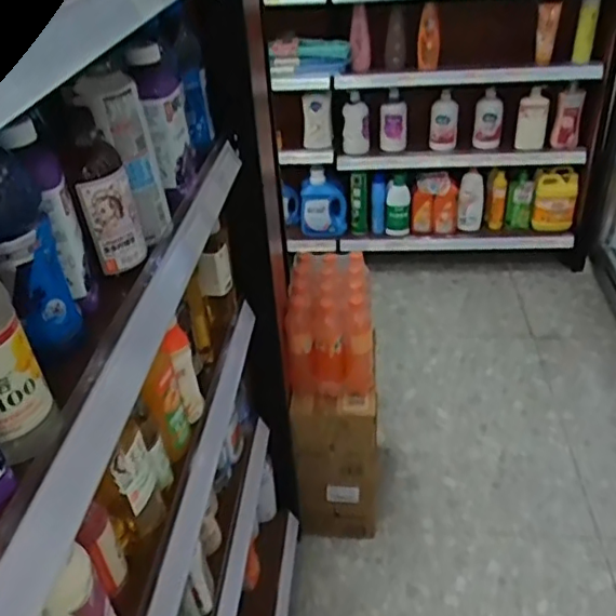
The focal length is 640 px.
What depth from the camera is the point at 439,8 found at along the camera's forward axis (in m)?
2.315

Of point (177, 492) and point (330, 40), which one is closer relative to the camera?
point (177, 492)

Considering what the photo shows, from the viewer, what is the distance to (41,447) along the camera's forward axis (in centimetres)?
48.4

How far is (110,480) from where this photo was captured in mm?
674

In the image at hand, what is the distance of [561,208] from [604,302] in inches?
18.78

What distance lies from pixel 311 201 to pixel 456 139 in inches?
25.69

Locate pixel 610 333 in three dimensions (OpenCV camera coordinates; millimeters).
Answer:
(1104, 93, 2349)

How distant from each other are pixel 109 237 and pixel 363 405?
95.0 centimetres

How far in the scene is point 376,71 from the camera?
95.65 inches

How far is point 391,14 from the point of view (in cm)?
241.0

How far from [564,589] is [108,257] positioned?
1441mm

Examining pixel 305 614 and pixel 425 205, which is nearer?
pixel 305 614

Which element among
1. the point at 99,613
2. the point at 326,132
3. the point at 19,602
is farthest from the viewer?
the point at 326,132

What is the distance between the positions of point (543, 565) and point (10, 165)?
5.232 feet

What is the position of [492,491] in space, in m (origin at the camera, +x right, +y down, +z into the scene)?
(0.520, 0.517, 1.813)

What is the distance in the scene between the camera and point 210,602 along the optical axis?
3.309 ft

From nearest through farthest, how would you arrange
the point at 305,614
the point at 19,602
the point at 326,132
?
the point at 19,602, the point at 305,614, the point at 326,132

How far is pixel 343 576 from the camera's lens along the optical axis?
1.685m

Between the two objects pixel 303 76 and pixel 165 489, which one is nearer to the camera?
pixel 165 489

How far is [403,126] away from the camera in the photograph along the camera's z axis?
2621 millimetres

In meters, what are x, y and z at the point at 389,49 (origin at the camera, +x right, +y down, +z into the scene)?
(0.325, -1.032, 2.562)

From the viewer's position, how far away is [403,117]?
8.529 feet

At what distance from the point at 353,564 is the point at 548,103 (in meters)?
1.781
